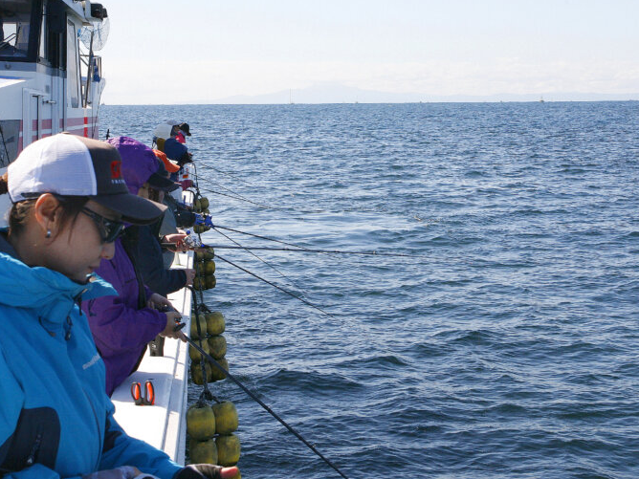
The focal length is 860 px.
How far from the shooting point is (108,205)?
2.19m

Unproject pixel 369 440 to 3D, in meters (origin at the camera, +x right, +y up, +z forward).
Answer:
(0.50, -2.00, 8.68)

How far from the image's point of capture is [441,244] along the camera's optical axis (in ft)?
62.0

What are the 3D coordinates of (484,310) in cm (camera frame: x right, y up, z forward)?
(257, -110, 1340)

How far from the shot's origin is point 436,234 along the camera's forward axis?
20086 millimetres

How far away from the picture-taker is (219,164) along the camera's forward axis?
131ft

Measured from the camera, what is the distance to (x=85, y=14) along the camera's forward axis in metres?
10.2

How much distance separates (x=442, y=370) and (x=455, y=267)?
19.9 feet

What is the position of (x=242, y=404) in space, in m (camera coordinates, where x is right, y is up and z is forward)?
(-0.87, -1.87, 9.79)

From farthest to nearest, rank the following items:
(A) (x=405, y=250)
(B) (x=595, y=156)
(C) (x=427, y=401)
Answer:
(B) (x=595, y=156) → (A) (x=405, y=250) → (C) (x=427, y=401)

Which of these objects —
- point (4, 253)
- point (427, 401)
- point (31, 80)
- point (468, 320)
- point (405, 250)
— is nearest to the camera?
point (4, 253)

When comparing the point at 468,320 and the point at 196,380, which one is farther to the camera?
the point at 468,320

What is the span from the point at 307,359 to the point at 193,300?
12.8 feet

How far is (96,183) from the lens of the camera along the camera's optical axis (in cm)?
217

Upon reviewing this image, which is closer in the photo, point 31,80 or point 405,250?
point 31,80

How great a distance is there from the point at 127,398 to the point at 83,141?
9.02 feet

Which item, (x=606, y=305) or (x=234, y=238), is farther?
(x=234, y=238)

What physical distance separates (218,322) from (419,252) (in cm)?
1038

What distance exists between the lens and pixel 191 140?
65.1 m

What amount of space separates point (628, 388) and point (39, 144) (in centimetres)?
919

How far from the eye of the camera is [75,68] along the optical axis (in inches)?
416

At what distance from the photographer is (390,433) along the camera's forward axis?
29.1 ft

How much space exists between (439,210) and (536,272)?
849cm
